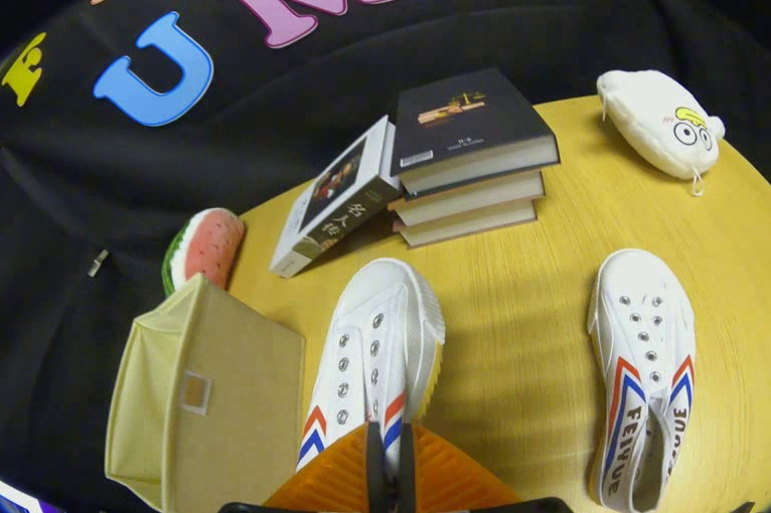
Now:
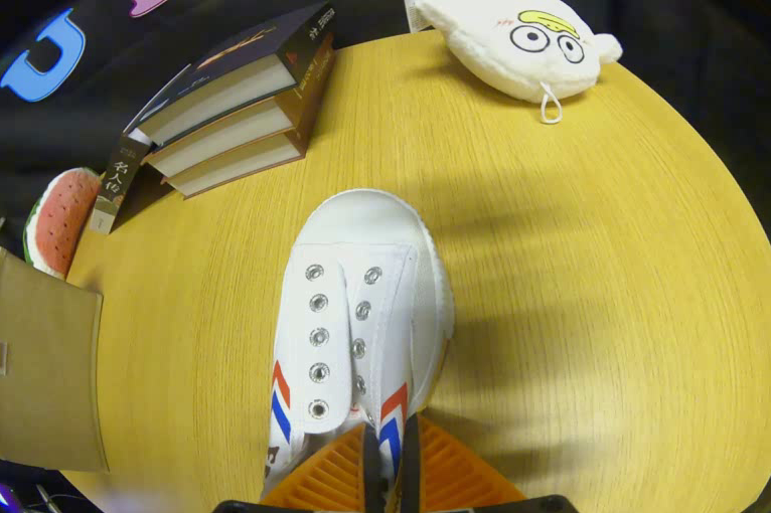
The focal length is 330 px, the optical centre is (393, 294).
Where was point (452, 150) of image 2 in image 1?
[649, 219]
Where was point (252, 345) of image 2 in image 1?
[548, 365]
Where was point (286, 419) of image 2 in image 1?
[642, 393]
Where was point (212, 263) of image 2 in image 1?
[481, 303]
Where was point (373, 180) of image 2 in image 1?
[608, 240]
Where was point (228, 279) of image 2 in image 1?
[507, 316]
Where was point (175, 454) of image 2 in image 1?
hidden
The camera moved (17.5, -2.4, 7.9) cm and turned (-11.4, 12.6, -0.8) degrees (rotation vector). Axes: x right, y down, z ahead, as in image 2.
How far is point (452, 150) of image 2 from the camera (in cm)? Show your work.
In image 1: (649, 219)
Lens distortion: too large to triangulate
Depth by eye ≈ 22.7 cm
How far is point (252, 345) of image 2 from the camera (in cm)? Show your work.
In image 1: (548, 365)
Lens distortion: too large to triangulate
Depth by eye ≈ 21.7 cm
